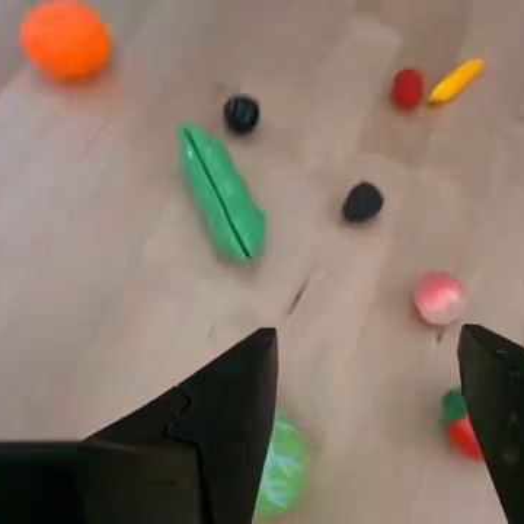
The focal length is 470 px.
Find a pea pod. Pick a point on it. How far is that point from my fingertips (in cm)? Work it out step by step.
Where the fingertips would meet: pixel (358, 349), depth ≈ 11.0 cm
Pea pod: pixel (233, 216), depth ≈ 26.0 cm
Forward = object depth − fingertip depth = 26.0 − 11.0 = 15.0 cm
Right of the fingertips ≈ -5.4 cm
Down from the fingertips ≈ -4.7 cm
Distance = √(forward² + right² + down²) = √(15.0² + (-5.4)² + (-4.7)²) = 16.6 cm
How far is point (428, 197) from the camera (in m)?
0.318
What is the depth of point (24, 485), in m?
0.035
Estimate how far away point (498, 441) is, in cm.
7.5
